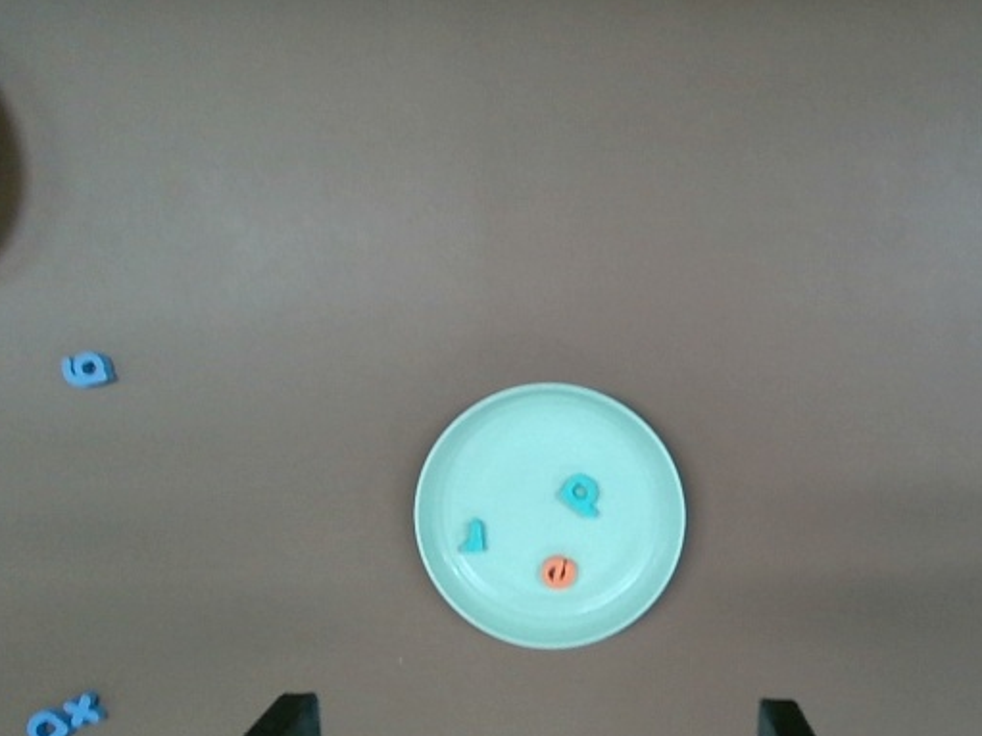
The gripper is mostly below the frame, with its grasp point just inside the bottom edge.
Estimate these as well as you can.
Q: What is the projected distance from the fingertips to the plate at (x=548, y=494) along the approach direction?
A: 398 mm.
